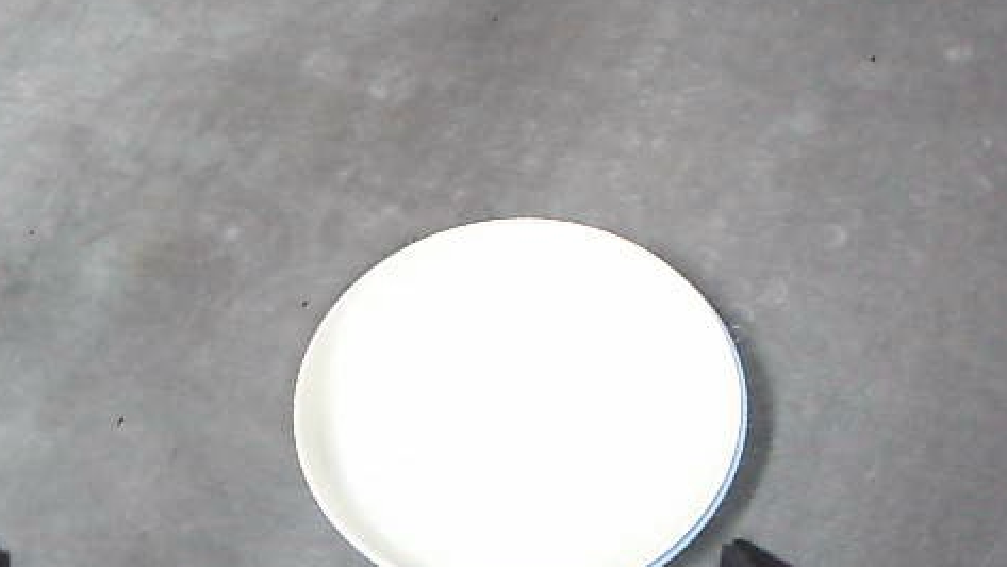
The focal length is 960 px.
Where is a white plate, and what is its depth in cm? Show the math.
Location: (520, 397)
Endpoints: (326, 316), (714, 510)
Apparent size = √((714 - 326)² + (510 - 316)²) = 434 px
True size ≈ 21.1 cm
Depth = focal length · true size / apparent size = 960 · 21.1 / 434 = 46.7 cm
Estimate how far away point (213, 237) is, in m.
0.584
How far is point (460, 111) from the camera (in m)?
0.585
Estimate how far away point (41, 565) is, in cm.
49.4
